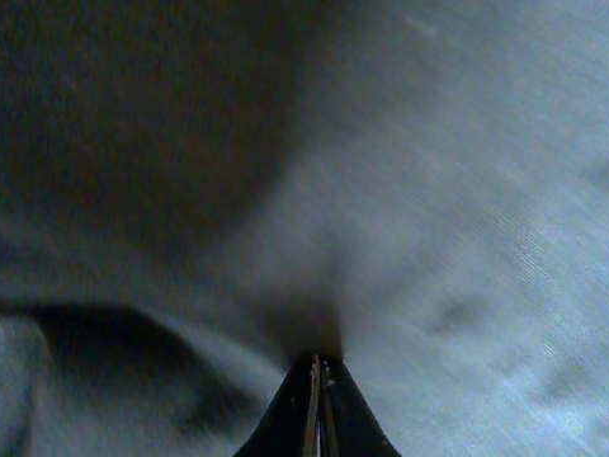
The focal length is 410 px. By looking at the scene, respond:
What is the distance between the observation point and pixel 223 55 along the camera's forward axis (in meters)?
0.07

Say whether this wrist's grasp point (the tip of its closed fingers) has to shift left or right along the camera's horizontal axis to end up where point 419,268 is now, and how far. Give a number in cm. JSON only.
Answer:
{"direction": "right", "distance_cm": 2.6}

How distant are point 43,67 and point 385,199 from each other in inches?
2.73

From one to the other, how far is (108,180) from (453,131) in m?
0.07

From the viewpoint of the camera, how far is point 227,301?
0.332 feet

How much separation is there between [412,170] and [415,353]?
2.23 inches

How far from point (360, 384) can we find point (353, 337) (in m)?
0.02

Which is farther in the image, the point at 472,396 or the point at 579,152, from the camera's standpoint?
the point at 472,396

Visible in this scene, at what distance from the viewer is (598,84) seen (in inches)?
3.29

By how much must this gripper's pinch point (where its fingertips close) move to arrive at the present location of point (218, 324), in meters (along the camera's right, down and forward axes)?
(-0.025, -0.010, 0.009)

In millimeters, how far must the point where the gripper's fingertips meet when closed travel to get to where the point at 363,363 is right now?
26

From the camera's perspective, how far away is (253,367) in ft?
0.37

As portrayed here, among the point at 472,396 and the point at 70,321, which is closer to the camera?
the point at 70,321

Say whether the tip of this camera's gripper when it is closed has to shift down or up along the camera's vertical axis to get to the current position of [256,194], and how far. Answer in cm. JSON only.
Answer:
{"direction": "up", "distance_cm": 4.1}

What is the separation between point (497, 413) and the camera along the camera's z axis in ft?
0.45

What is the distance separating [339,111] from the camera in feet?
0.27

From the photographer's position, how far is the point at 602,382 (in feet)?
0.44

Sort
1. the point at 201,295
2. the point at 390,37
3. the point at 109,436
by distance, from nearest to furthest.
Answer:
the point at 390,37, the point at 201,295, the point at 109,436

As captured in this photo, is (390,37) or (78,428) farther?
(78,428)

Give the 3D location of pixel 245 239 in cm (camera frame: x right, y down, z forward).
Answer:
(-1.3, 0.2, 9.3)

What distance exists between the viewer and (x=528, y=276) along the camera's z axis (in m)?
0.11

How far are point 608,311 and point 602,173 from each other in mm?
48

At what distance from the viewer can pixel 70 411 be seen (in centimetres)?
11.5

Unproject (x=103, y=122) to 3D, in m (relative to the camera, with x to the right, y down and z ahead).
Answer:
(-0.037, -0.020, 0.078)

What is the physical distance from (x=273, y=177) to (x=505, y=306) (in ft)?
0.25

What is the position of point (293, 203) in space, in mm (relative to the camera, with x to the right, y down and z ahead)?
(-2, -5, 90)

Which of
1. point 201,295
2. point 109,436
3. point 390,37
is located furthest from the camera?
point 109,436
